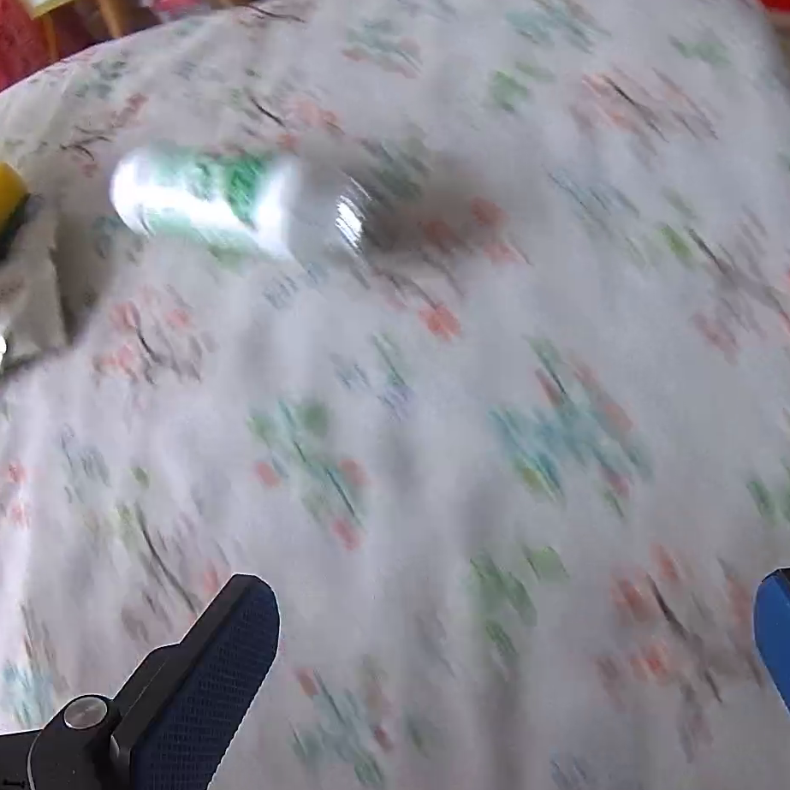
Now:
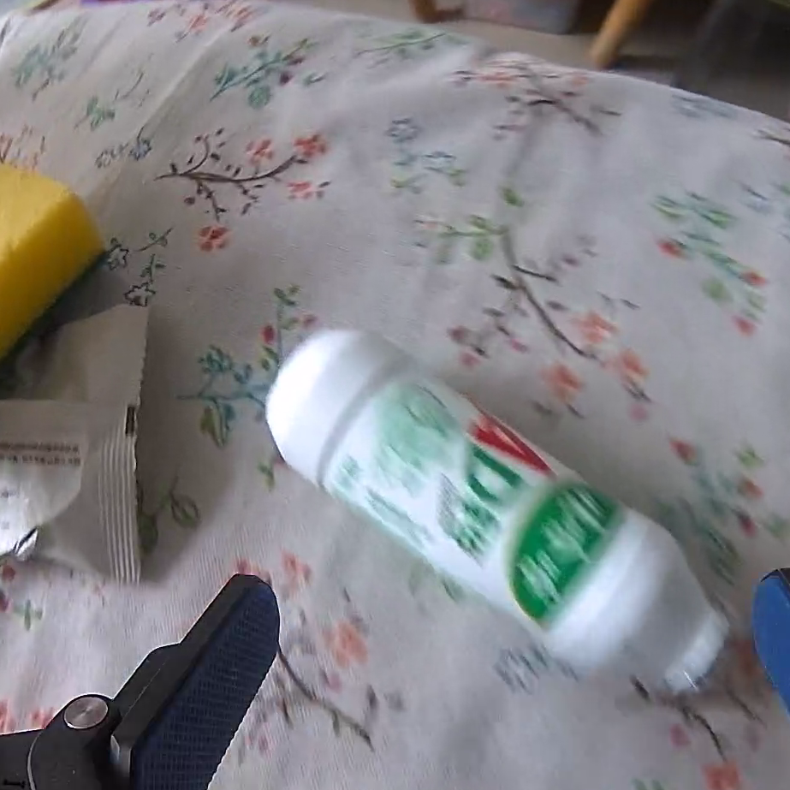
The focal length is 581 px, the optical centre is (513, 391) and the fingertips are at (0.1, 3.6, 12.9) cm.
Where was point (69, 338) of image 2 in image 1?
[14, 242]
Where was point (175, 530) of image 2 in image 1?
[85, 309]
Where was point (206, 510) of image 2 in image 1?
[101, 292]
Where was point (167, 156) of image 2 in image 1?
[57, 143]
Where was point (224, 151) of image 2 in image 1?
[90, 126]
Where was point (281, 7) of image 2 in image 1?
[111, 44]
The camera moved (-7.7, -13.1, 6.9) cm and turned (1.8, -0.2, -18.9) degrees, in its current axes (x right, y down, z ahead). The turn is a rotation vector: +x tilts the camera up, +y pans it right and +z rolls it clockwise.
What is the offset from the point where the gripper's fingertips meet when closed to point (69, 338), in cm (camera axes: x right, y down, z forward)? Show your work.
Match in image 1: (14, 242)
Lens distortion: too large to triangulate
Depth ≈ 13.6 cm
Right of the camera ≈ -13.3 cm
Down from the camera ≈ -1.6 cm
Offset = (right, down, depth) − fingertips = (-13.3, -1.6, 13.6) − (0.1, 3.6, 12.9) = (-13.4, -5.2, 0.7) cm
Would the fingertips close on that exact spot? no
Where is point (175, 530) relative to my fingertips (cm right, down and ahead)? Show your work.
Match in image 1: (85, 309)
Lens distortion: too large to triangulate
Depth ≈ 13.9 cm
Right of the camera ≈ -9.4 cm
Down from the camera ≈ 3.9 cm
Offset = (right, down, depth) − fingertips = (-9.4, 3.9, 13.9) − (0.1, 3.6, 12.9) = (-9.5, 0.3, 1.0) cm
Would the fingertips close on that exact spot? no
